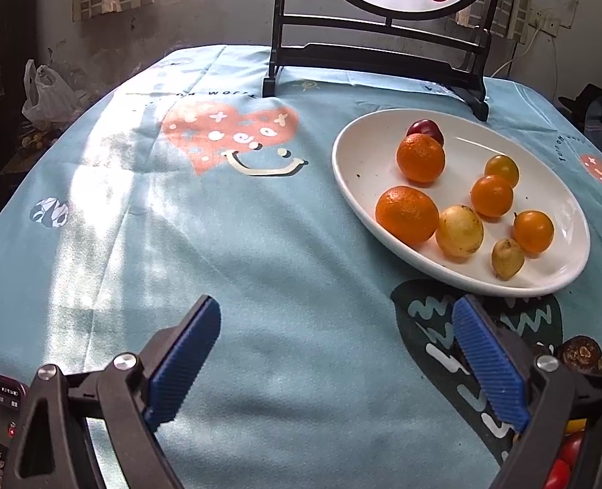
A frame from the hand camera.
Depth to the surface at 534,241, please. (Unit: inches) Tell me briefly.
7.9 inches or so.
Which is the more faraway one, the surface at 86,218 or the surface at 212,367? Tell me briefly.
The surface at 86,218 is more distant.
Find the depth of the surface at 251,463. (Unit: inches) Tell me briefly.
Around 5.0 inches.
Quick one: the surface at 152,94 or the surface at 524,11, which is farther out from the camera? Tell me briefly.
The surface at 524,11, I'd say.
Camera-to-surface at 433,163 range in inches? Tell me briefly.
It's 9.8 inches away.
